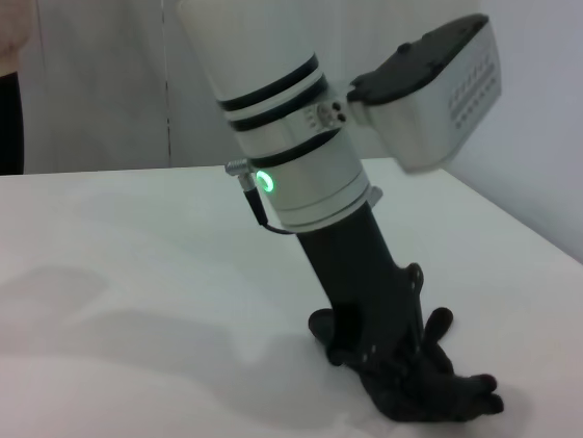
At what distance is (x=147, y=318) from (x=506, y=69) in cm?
53.4

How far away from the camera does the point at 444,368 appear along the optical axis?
0.415 meters

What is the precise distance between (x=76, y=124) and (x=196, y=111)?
1.171ft

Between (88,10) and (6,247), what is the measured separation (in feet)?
4.389

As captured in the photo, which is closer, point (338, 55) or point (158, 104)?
point (338, 55)

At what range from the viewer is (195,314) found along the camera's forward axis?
50.0 centimetres

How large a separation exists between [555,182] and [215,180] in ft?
1.266

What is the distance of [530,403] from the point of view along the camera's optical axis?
43.6cm

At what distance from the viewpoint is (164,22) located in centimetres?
180.2

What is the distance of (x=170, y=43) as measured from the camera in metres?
1.836

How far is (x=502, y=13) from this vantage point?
2.528 feet

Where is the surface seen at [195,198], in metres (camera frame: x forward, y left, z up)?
(0.702, 0.107, 0.023)

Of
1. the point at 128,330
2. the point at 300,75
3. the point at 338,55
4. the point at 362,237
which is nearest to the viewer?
the point at 300,75

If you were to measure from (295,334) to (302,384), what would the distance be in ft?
0.187

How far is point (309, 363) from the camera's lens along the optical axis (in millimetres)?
455

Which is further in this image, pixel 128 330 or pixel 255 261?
pixel 255 261

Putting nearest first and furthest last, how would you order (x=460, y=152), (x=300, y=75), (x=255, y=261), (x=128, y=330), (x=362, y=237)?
(x=300, y=75), (x=362, y=237), (x=128, y=330), (x=255, y=261), (x=460, y=152)

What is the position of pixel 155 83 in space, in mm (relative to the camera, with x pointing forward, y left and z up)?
(1880, 407, 404)

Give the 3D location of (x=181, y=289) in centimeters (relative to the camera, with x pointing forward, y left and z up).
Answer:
(52.9, 9.3, -6.0)

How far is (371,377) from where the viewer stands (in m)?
0.400

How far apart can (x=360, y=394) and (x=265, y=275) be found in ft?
0.547

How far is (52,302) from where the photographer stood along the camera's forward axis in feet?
1.642

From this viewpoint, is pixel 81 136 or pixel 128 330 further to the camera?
pixel 81 136
